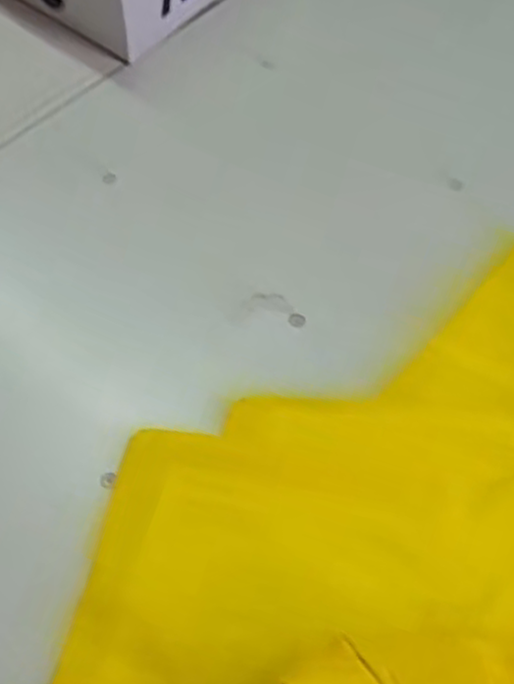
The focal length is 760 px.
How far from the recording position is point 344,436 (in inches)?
23.65

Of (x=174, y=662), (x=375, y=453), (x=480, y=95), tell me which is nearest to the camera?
(x=174, y=662)

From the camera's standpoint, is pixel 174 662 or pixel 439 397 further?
pixel 439 397

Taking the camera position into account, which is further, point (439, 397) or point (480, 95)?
point (480, 95)

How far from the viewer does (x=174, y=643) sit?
496mm

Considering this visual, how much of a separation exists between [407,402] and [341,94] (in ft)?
1.261

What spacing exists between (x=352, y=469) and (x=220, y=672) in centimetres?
18.5

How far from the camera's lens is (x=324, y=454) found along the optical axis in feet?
1.931

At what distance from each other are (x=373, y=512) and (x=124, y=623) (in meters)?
0.200

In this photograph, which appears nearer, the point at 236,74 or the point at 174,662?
the point at 174,662

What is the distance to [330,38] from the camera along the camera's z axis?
2.970 ft

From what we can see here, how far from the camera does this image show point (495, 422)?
23.71 inches

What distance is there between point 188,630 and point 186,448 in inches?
5.72

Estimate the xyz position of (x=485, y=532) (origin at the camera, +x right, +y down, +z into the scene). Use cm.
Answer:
(16.5, 14.0, 54.2)

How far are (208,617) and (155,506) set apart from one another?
9.5cm

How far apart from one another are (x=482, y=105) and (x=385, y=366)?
1.152 feet

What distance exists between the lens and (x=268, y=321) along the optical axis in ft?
2.256

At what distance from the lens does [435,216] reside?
2.449ft

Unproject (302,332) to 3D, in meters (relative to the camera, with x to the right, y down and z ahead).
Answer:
(0.039, -0.002, 0.678)

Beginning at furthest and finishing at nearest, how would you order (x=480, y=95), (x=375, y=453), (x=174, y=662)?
(x=480, y=95) → (x=375, y=453) → (x=174, y=662)

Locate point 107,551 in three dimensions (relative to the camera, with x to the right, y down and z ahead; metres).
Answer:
(-0.110, 0.154, 0.533)

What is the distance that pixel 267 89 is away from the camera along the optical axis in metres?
0.874

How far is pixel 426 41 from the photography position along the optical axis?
902 millimetres
